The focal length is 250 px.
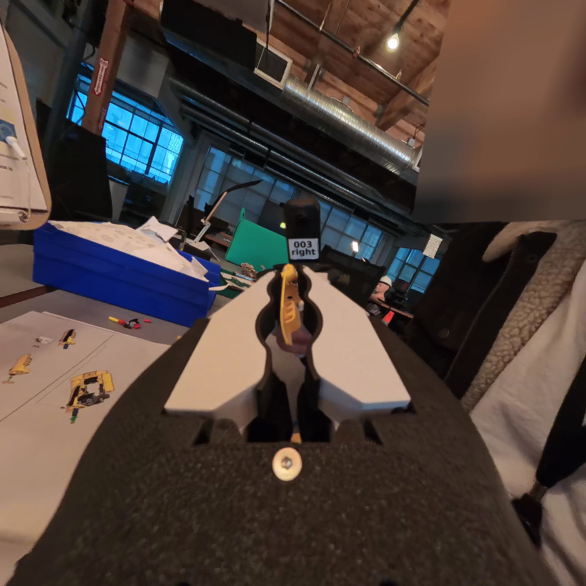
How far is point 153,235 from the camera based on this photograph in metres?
0.600

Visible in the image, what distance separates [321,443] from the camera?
53 mm

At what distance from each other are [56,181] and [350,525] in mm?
1418

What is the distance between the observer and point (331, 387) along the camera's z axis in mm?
69

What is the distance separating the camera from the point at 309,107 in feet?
10.477

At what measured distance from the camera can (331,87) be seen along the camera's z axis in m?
3.685

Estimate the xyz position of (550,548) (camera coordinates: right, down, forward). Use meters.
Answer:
(0.217, 0.215, 0.207)

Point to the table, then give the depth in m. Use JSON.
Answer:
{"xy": [19, 279], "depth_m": 0.405}

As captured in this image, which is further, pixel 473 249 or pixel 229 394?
pixel 473 249

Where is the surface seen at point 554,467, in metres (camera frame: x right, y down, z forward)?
(0.223, 0.149, 0.210)

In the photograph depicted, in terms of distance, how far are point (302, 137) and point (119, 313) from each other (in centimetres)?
544.6

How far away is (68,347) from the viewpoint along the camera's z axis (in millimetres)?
304

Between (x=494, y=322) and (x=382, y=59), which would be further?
(x=382, y=59)

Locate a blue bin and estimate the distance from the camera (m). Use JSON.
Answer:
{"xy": [120, 279], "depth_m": 0.431}

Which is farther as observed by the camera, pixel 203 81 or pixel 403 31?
pixel 203 81

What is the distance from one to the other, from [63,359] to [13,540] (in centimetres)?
19.2

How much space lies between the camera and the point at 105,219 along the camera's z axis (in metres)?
0.984

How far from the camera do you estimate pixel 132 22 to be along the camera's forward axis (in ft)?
12.300

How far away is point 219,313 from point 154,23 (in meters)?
5.150
